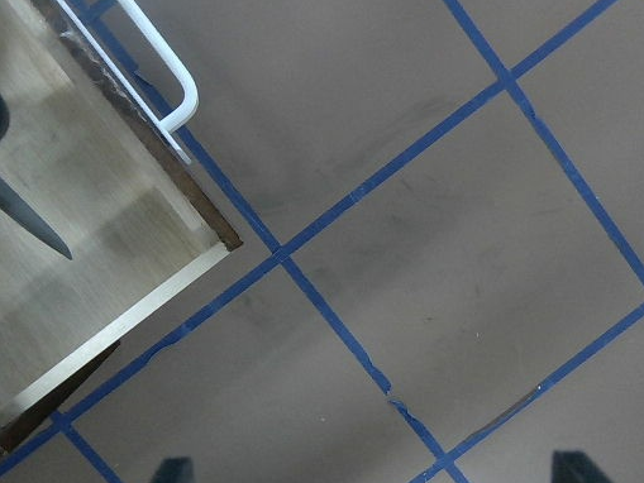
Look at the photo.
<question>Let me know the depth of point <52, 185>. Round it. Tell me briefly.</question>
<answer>14 inches from the camera.</answer>
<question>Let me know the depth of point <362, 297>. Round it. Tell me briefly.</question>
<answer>20 inches from the camera.</answer>
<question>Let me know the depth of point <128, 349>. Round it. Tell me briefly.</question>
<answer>20 inches from the camera.</answer>
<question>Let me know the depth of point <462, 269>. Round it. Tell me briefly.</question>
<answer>20 inches from the camera.</answer>
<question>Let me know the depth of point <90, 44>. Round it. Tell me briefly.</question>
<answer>12 inches from the camera.</answer>
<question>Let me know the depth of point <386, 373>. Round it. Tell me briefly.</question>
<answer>20 inches from the camera.</answer>
